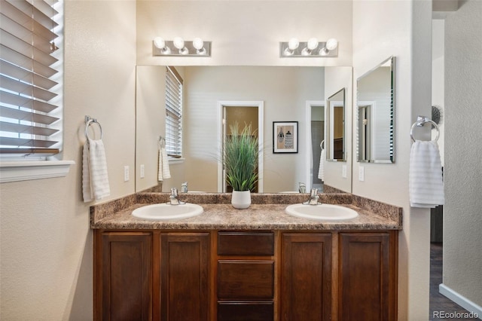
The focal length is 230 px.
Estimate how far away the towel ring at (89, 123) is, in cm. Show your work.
Endpoints: (87, 116), (87, 139)
Actual span ≈ 13.9 cm
Span in the image = 139 − 116 = 23 px
Depth = focal length × actual span / span in the image = 230 × 13.9 / 23 = 139.0 cm
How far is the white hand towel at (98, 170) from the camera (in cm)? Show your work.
Endpoints: (91, 138), (96, 201)
Actual span ≈ 35.8 cm
Span in the image = √((96 − 91)² + (201 − 138)²) = 63 px
Depth = focal length × actual span / span in the image = 230 × 35.8 / 63 = 130.7 cm
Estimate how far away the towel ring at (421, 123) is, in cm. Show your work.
Endpoints: (410, 130), (439, 130)
Actual span ≈ 17.0 cm
Span in the image = 439 − 410 = 29 px
Depth = focal length × actual span / span in the image = 230 × 17.0 / 29 = 134.8 cm
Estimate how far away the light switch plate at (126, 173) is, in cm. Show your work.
Endpoints: (126, 165), (126, 181)
Actual span ≈ 12.5 cm
Span in the image = 181 − 165 = 16 px
Depth = focal length × actual span / span in the image = 230 × 12.5 / 16 = 179.7 cm
